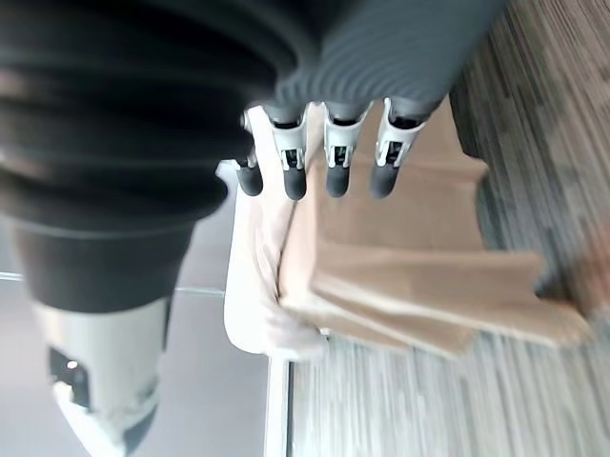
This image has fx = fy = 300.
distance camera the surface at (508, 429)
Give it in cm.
around 58.5cm
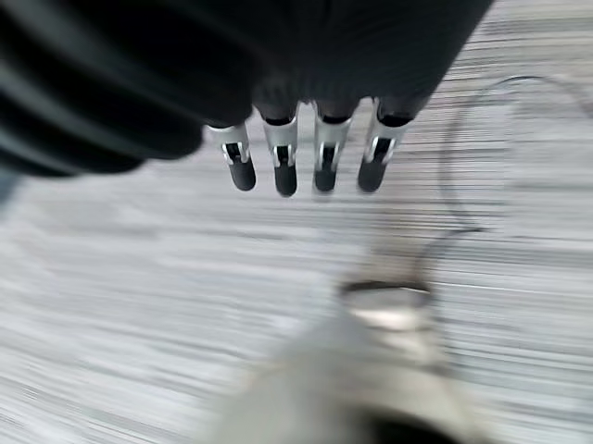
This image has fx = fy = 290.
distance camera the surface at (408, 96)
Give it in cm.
around 8.1cm
